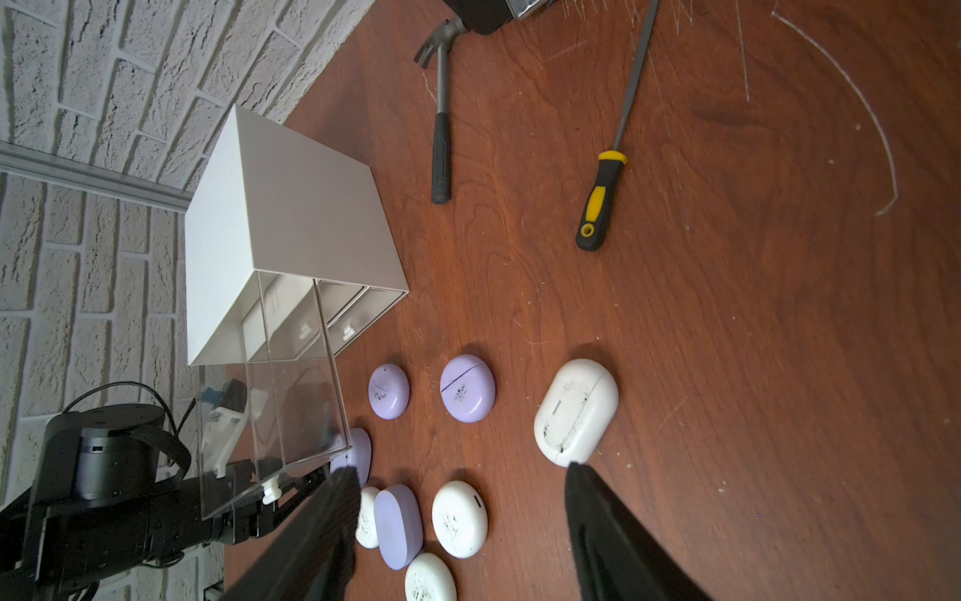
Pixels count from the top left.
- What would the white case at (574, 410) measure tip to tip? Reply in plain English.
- My estimate is 6.5 cm.
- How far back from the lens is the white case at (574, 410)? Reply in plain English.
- Maybe 20.5 cm.
